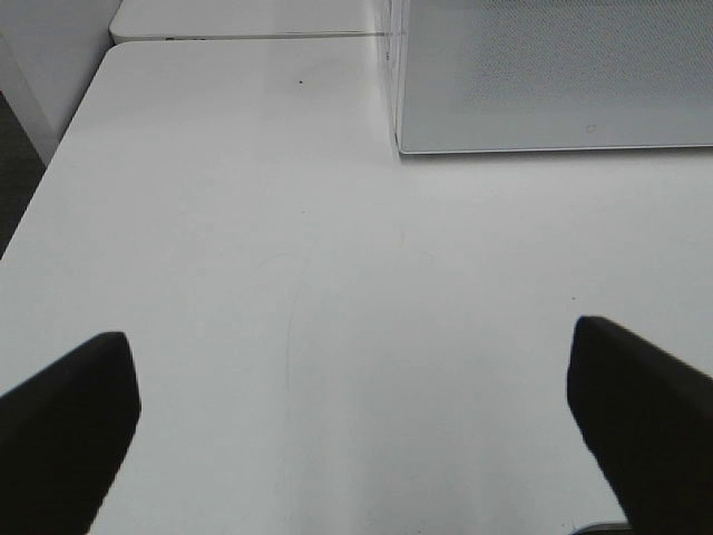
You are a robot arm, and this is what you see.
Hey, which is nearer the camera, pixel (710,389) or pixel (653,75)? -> pixel (710,389)
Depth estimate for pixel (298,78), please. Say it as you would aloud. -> six hundred forty-one millimetres
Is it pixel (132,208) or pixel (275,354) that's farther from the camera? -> pixel (132,208)
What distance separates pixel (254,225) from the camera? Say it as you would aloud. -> four hundred eighty-eight millimetres
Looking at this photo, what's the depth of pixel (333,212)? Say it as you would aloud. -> four hundred ninety-seven millimetres
